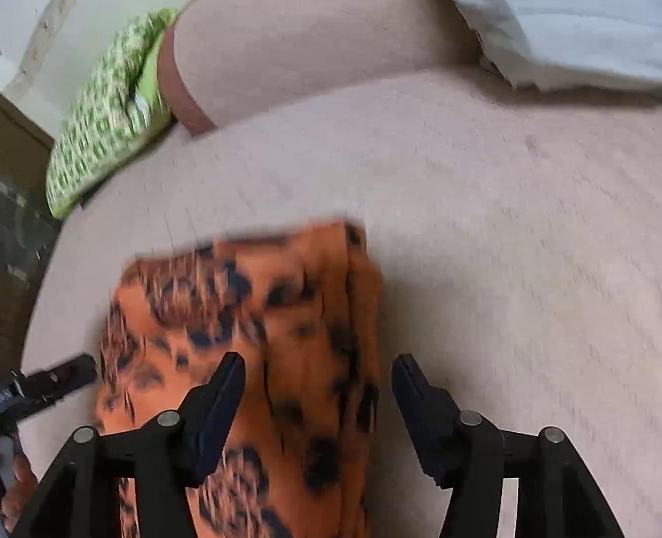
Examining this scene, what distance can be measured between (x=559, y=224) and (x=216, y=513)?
0.26 meters

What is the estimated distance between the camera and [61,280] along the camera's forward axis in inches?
18.16

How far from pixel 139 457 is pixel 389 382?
5.47 inches

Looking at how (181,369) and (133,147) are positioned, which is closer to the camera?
(181,369)

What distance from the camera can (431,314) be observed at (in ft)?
0.57

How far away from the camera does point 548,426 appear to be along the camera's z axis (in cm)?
11.5

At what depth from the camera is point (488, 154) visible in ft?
0.66

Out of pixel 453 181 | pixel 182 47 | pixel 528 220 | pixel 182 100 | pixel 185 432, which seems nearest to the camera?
pixel 185 432

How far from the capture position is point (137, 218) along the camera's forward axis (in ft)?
1.29

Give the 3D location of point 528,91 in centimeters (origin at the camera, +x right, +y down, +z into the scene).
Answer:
(18.6, -16.4, 20.7)

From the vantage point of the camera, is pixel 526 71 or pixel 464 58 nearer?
pixel 526 71

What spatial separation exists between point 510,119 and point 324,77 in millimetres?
235

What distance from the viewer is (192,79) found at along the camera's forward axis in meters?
0.37

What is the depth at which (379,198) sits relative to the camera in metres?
0.23

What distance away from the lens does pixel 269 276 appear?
139mm

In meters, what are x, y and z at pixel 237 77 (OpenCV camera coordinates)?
(-0.127, -0.269, 0.357)

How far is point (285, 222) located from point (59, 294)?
540mm

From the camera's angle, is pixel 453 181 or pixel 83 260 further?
pixel 83 260

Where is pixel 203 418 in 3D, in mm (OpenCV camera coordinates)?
(-35, 41, 73)

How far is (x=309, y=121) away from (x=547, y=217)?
26.1 cm

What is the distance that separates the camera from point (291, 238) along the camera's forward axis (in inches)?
5.54

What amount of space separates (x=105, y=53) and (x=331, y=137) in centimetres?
55.8

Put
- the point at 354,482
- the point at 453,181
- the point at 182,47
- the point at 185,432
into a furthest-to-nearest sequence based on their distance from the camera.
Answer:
the point at 182,47, the point at 453,181, the point at 354,482, the point at 185,432
